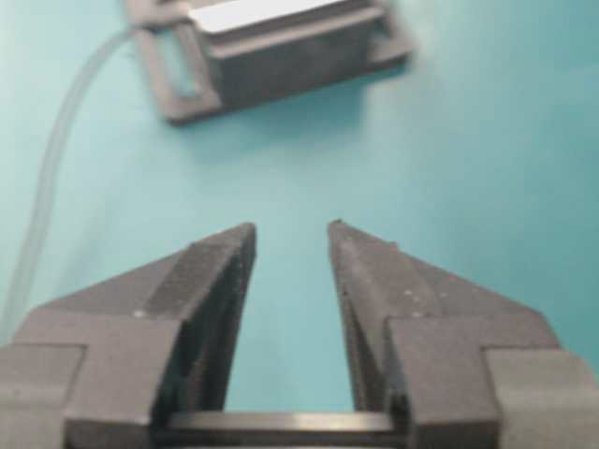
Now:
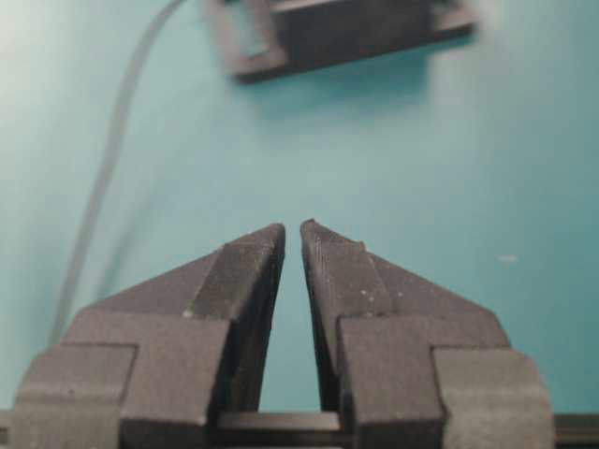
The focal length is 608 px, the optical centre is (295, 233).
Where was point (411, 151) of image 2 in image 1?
[280, 175]
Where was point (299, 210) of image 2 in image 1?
[171, 244]
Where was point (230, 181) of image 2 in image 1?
[97, 217]
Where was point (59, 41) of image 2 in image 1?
out of view
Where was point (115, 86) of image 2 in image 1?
out of view
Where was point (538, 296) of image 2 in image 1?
hidden
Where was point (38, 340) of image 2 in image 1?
out of view
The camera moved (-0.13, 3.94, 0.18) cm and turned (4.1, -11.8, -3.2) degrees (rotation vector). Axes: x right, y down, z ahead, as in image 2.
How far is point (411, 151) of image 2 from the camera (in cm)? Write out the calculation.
Match in image 1: (280, 175)
Lens distortion: small
Corrected for the turn = (280, 175) rotated by (-4.1, 11.8, 3.2) degrees = (408, 221)
Shift in y = 221 − 151 = 70 px
Pixels from centre = 221 − 233 = -12 px
Depth = (focal length × move down − pixels from centre × move ahead) / shift = (608 × 3.94 − (-12) × 0.18) / 70 = (2395.52 − (-2.16)) / 70 = 2397.68 / 70 = 34.3 cm
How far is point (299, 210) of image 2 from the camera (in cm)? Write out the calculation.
Match in image 1: (171, 244)
Lens distortion: small
Corrected for the turn = (171, 244) rotated by (-4.1, 11.8, 3.2) degrees = (296, 284)
Shift in y = 284 − 210 = 74 px
Pixels from centre = 284 − 233 = 51 px
Depth = (focal length × move down − pixels from centre × move ahead) / shift = (608 × 3.94 − 51 × 0.18) / 74 = (2395.52 − 9.18) / 74 = 2386.34 / 74 = 32.2 cm
